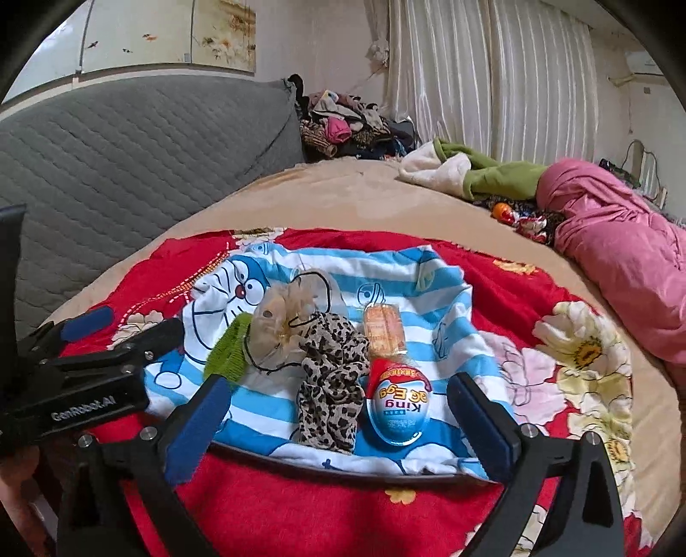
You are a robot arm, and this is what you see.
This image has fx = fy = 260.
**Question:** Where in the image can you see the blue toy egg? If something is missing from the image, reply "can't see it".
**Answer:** column 398, row 407

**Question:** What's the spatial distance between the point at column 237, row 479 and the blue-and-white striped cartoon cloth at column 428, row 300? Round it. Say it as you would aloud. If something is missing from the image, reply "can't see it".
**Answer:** Ten inches

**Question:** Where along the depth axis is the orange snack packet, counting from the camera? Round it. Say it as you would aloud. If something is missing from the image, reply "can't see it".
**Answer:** Ten inches

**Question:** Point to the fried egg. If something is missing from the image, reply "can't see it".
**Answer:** can't see it

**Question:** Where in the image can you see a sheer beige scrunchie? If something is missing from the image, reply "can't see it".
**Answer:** column 278, row 326

